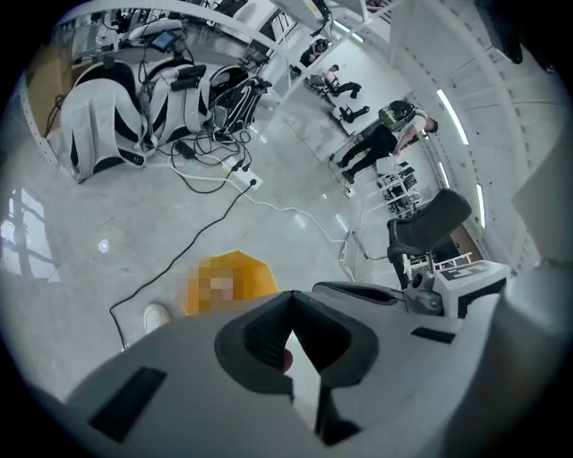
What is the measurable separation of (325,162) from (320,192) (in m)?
0.70

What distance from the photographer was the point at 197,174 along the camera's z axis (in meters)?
0.58

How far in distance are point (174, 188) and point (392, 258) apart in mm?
1349

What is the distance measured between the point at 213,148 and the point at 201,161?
13.1 cm

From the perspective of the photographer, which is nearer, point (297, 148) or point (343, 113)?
point (297, 148)

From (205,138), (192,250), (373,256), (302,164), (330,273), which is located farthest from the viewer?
(373,256)

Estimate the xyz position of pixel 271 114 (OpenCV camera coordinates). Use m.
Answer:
(-0.193, -1.301, 1.296)

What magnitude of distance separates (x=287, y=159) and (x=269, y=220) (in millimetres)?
668

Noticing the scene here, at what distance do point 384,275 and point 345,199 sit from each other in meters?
1.27

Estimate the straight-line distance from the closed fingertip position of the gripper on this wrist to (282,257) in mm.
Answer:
641

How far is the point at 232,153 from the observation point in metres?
0.76

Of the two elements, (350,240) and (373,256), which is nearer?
(350,240)

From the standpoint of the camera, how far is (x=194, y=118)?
52.0 centimetres

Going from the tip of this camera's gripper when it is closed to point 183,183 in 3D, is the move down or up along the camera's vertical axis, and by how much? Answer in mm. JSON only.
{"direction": "up", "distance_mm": 257}

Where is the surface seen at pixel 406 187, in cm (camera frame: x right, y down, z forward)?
(356.9, -119.8, 324.6)

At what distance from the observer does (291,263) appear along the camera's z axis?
763 millimetres

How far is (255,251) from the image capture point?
653 millimetres

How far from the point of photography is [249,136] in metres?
0.92

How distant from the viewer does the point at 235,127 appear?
2.644 ft

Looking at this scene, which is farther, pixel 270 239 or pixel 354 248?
pixel 354 248

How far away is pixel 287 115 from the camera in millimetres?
1581

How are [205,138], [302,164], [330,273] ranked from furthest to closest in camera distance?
1. [302,164]
2. [330,273]
3. [205,138]

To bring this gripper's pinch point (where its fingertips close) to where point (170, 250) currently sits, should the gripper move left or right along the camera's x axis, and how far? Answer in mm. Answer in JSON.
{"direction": "left", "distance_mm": 469}

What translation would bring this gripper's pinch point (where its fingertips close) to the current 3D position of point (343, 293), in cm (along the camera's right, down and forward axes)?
(4.8, 1.5, 1.4)

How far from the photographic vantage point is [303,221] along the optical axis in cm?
94.8

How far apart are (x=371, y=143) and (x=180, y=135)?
7.192ft

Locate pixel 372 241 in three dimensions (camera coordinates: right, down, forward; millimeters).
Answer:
(1179, 203, 1722)
